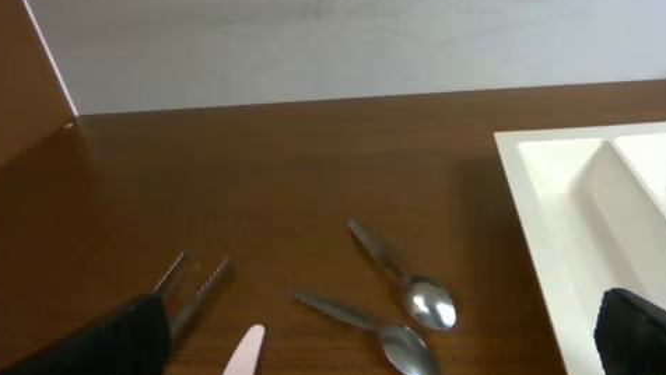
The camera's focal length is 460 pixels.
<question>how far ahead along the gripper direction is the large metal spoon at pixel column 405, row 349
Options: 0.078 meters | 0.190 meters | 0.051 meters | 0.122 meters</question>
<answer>0.122 meters</answer>
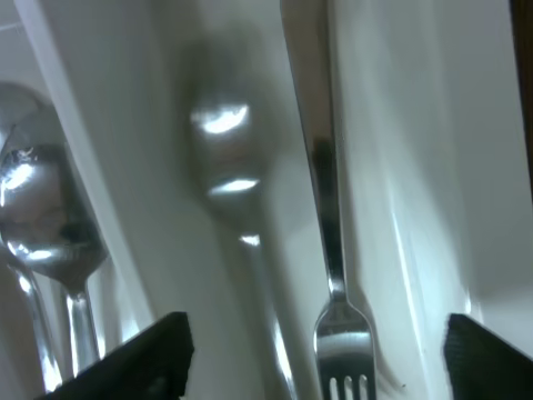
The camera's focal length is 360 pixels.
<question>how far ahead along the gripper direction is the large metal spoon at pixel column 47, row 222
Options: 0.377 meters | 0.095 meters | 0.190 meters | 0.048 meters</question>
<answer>0.048 meters</answer>
